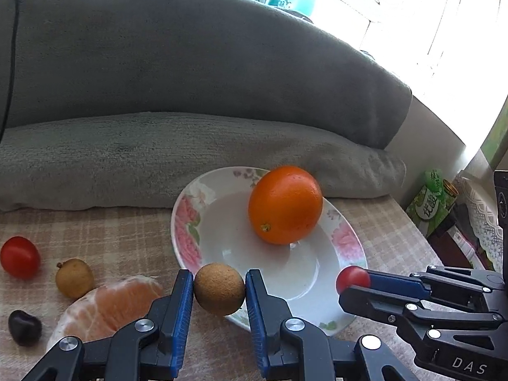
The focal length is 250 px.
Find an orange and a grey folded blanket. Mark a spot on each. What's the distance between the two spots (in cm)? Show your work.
Orange: pixel (285, 205), depth ≈ 19.4 cm
Grey folded blanket: pixel (142, 161), depth ≈ 19.5 cm
Gap across the image ≈ 11.9 cm
Depth gap = 19.5 − 19.4 = 0.1 cm
Distance = √(gap across the image² + depth gap²) = √(11.9² + 0.1²) = 11.9 cm
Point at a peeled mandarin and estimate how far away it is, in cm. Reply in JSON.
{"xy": [109, 311], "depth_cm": 13.7}
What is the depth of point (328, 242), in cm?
23.3
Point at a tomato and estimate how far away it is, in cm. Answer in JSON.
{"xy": [352, 278], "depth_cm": 14.6}
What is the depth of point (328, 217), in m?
0.246
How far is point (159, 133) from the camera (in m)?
0.204
